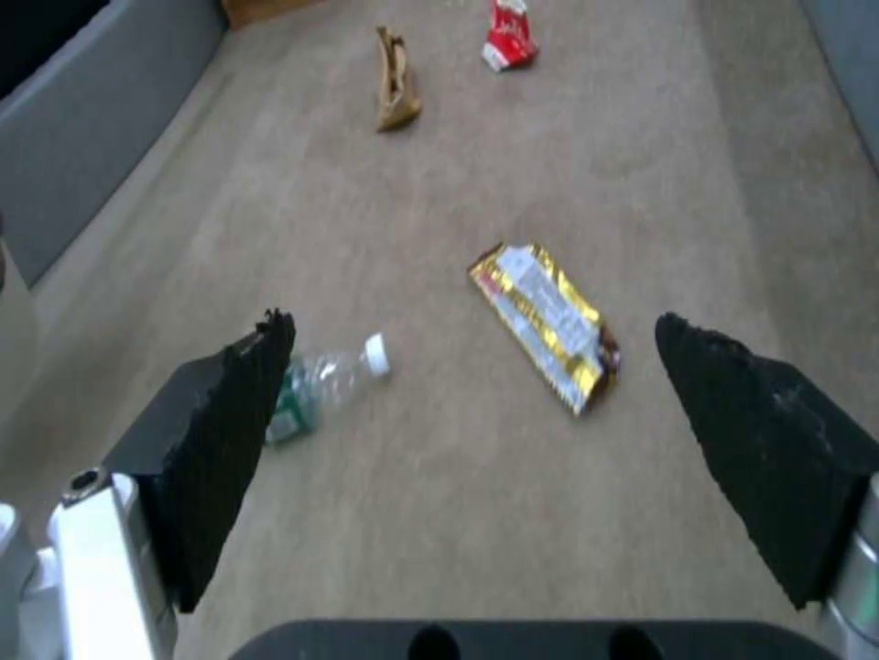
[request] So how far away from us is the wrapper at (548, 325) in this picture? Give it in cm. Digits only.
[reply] 43.7
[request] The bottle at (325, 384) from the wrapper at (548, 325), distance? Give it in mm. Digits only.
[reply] 227
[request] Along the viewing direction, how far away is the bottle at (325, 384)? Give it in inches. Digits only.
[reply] 17.7
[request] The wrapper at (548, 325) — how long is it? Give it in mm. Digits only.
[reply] 178
